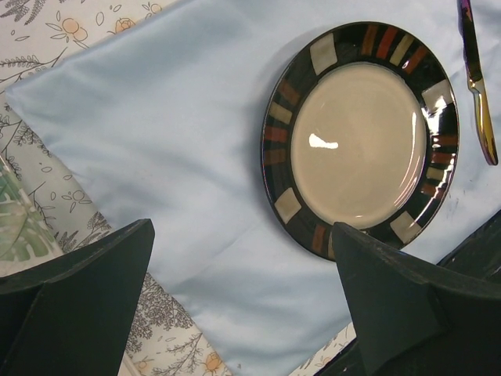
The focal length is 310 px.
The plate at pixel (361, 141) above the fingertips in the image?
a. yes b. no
a
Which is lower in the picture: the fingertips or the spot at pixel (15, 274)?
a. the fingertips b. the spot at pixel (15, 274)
b
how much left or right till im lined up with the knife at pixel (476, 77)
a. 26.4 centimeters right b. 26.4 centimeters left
a
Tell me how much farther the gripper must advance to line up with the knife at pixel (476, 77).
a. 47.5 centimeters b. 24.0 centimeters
b
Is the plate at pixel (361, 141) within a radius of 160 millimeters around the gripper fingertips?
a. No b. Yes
a
